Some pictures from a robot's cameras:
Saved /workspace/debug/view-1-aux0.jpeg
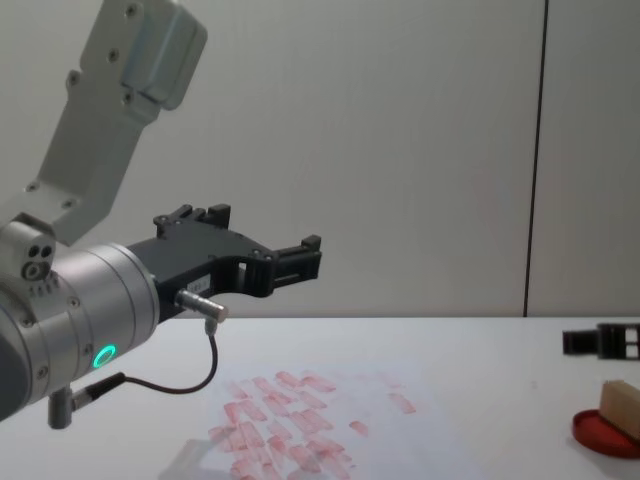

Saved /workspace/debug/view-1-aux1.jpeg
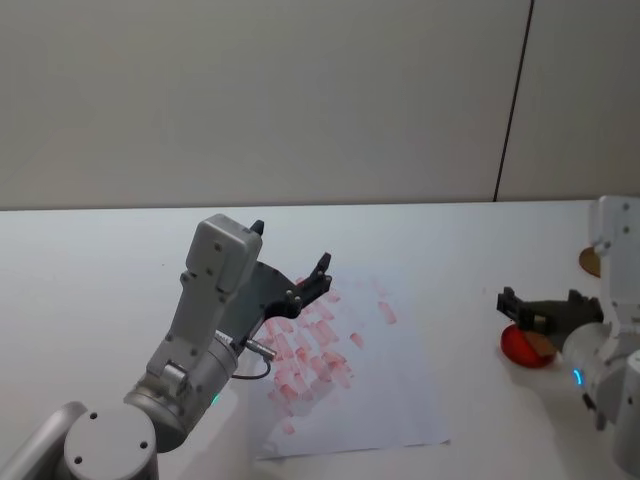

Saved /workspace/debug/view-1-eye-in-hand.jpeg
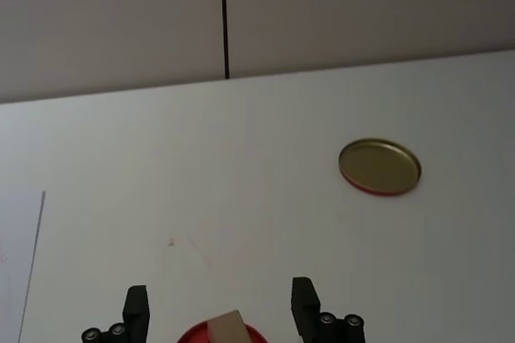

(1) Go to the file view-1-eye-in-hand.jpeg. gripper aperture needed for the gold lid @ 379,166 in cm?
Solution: 6.7 centimetres
